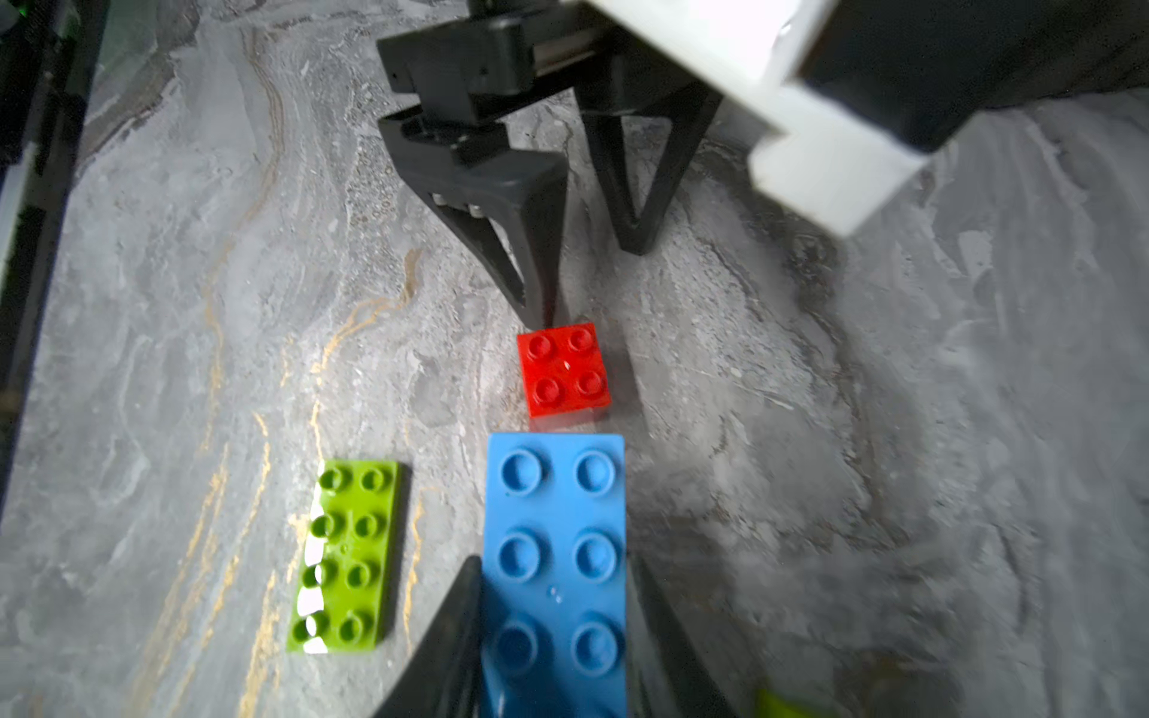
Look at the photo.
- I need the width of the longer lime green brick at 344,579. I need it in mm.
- roughly 33 millimeters
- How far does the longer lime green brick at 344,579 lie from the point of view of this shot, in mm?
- The camera is 150 millimeters from the longer lime green brick at 344,579.
